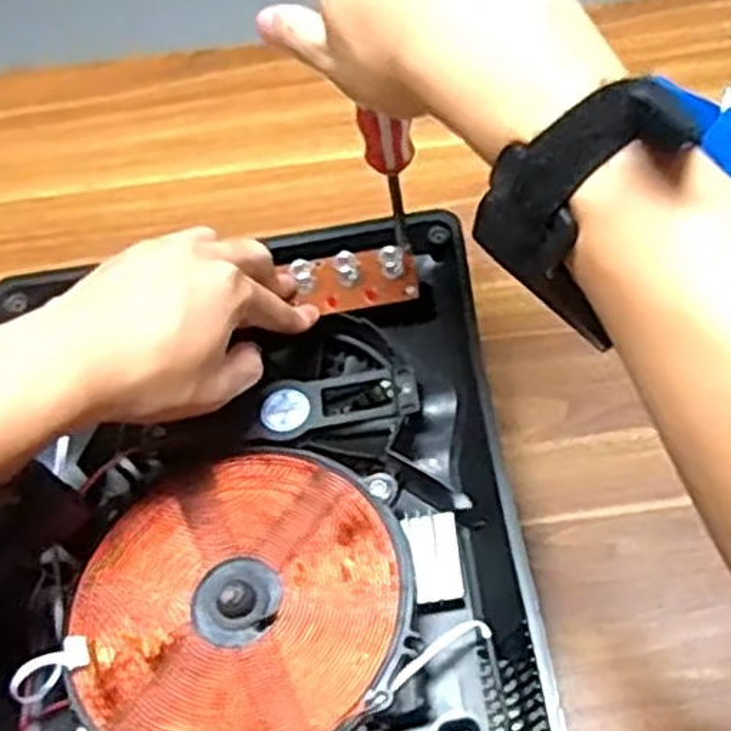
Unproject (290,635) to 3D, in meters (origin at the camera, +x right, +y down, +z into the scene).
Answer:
(-0.032, 0.125, 0.431)

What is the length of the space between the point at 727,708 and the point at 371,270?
302 mm

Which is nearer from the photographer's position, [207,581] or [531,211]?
[531,211]

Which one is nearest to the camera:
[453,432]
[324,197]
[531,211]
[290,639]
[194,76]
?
[531,211]

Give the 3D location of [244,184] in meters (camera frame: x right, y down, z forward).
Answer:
(-0.078, -0.124, 0.663)

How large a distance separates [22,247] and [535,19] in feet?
1.585

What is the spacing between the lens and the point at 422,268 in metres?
0.557

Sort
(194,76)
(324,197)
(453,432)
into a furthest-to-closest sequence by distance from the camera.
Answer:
1. (194,76)
2. (324,197)
3. (453,432)

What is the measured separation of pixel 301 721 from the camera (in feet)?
1.345

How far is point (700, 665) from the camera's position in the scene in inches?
17.41

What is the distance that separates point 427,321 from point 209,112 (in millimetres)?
272

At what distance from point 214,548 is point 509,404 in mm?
185

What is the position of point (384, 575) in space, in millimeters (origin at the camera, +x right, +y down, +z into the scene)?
(11, 99, 435)

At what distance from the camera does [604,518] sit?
491mm

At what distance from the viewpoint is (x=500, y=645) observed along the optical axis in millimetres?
427

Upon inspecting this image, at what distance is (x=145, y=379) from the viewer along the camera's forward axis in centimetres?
40.9

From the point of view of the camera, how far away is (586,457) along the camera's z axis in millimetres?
511

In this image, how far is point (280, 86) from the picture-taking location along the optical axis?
27.91 inches

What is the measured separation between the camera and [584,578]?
1.544ft

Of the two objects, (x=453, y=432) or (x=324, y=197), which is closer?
(x=453, y=432)

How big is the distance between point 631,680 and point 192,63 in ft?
1.811

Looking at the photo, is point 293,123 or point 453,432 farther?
point 293,123
